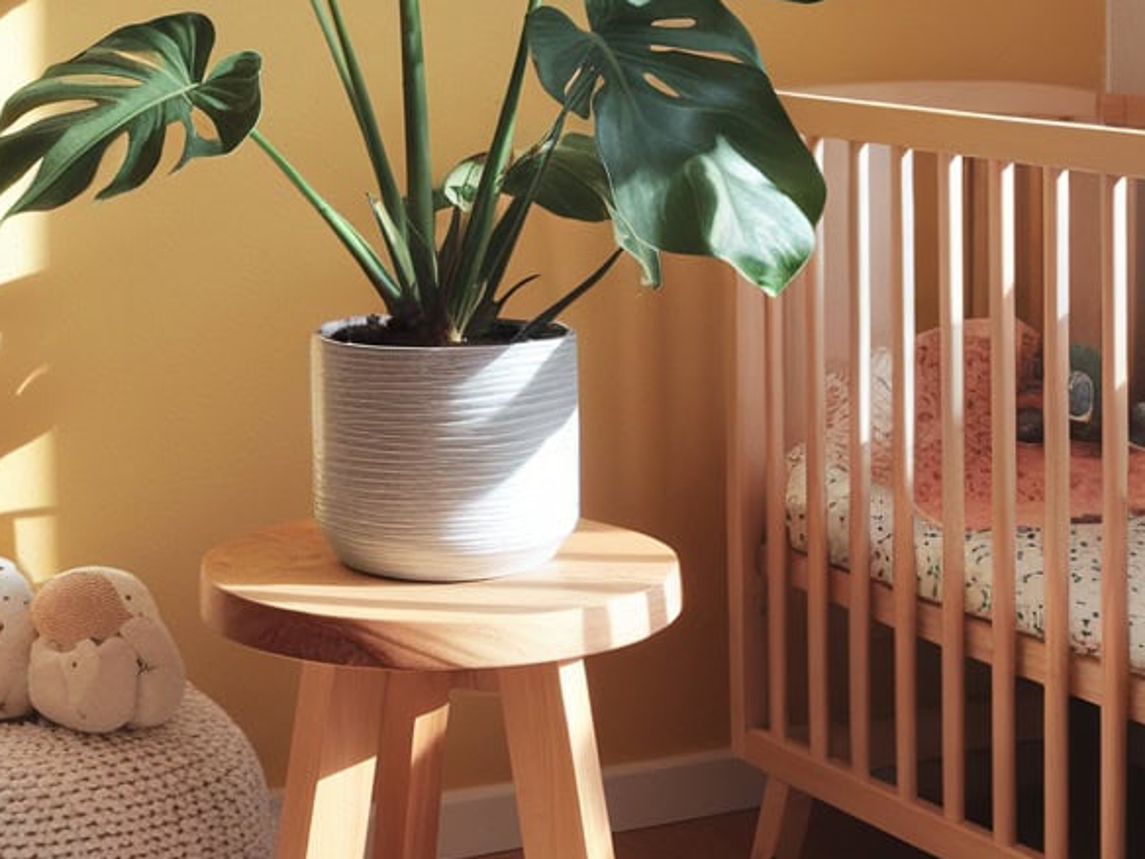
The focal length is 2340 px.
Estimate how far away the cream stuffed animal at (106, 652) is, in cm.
214.1
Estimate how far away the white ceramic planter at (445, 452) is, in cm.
191.1
